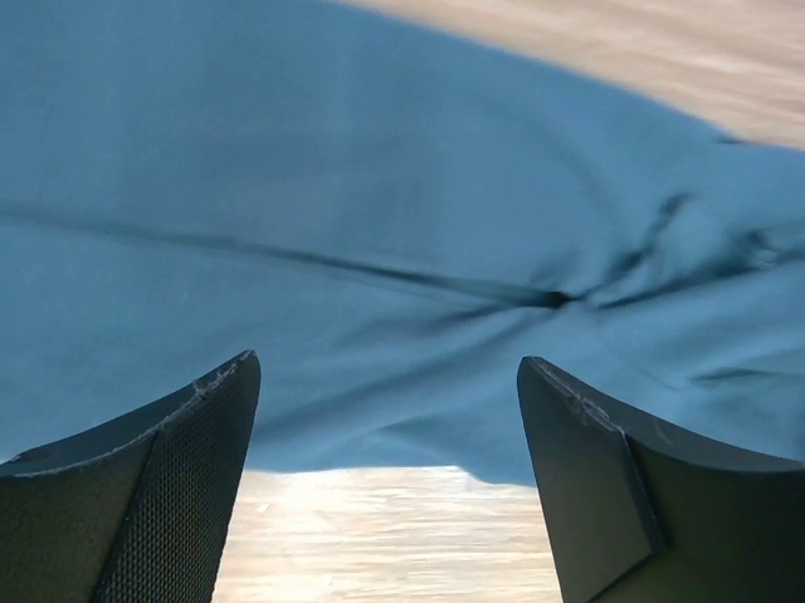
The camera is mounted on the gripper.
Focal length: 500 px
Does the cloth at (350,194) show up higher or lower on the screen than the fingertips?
higher
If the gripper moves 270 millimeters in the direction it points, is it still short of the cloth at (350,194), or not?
nope
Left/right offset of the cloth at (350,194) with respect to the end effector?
left: 23 millimeters
